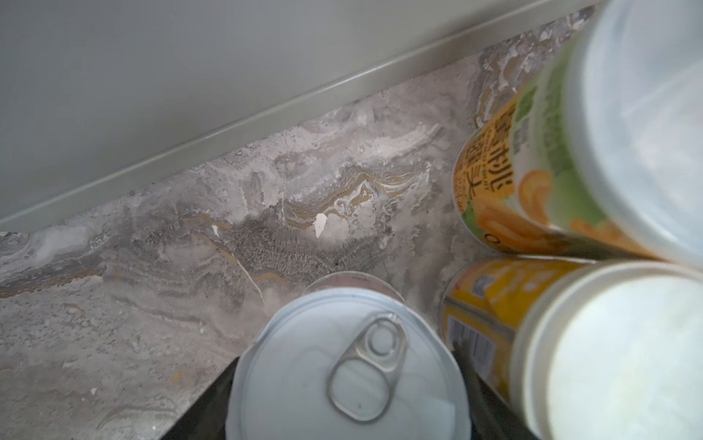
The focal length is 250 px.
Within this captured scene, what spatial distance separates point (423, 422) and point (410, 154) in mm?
118

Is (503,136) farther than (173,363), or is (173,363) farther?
(173,363)

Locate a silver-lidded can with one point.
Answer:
(342, 366)

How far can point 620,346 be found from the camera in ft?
0.203

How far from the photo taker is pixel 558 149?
6.5 cm

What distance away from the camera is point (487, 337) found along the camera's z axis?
0.284ft

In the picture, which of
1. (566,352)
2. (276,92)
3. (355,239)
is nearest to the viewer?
(566,352)

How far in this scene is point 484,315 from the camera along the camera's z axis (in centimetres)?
9.2

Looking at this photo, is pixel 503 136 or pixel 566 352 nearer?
pixel 566 352

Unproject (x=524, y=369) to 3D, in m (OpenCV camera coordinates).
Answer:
(0.048, 0.035, 0.065)

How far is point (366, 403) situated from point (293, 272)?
0.262 ft

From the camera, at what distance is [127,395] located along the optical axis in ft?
0.464

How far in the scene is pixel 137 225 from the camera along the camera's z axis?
149 mm

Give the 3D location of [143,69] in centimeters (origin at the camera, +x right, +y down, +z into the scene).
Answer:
(-6.9, -5.0, 8.4)

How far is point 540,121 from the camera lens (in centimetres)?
7.1

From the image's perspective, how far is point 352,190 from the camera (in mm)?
144

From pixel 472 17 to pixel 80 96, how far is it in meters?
0.166

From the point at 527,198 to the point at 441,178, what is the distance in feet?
0.201
